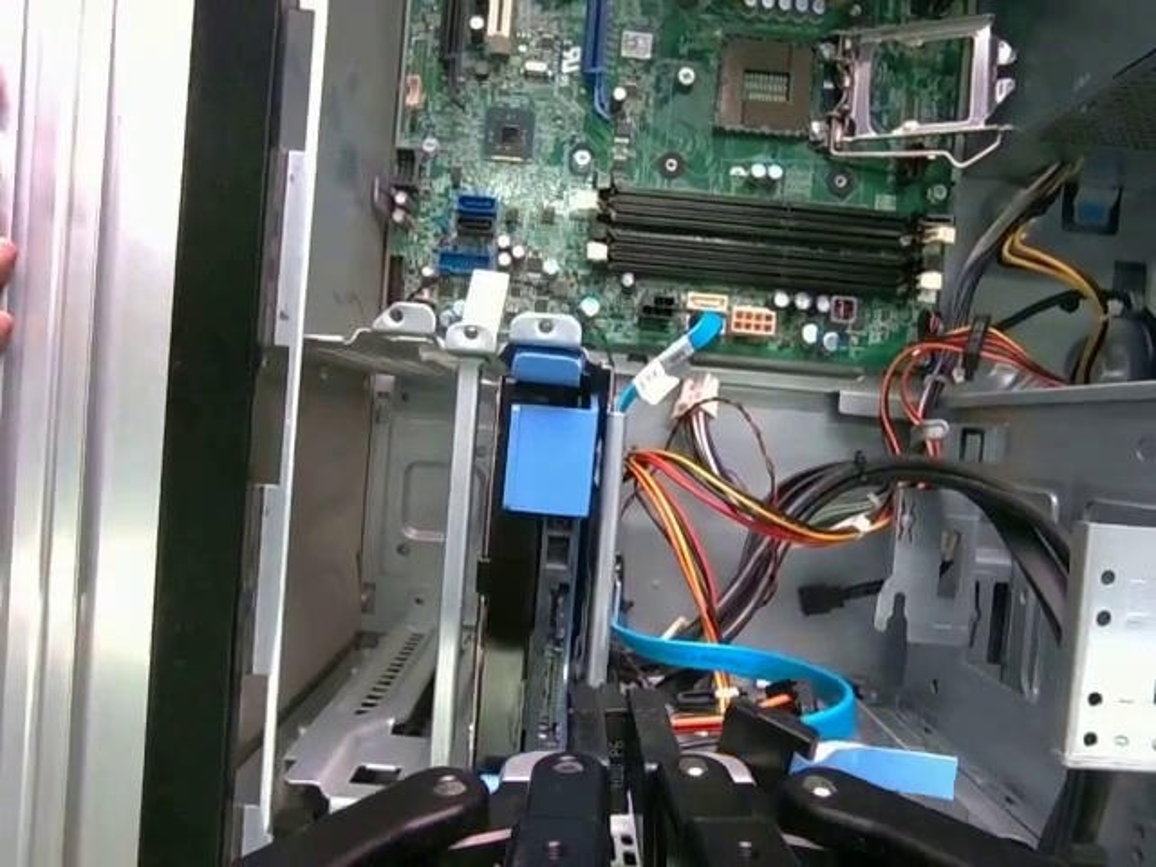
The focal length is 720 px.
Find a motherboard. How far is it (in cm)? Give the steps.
Location: (624, 154)
Edge pixels: (391, 179), (951, 185)
Apparent size = sqrt((951 - 391)^2 + (185 - 179)^2) = 560 px
True size ≈ 24.4 cm
Distance from the camera = focal length * true size / apparent size = 720 * 24.4 / 560 = 31.4 cm
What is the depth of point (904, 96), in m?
0.311
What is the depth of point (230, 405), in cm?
15.7
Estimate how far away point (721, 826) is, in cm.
8.9
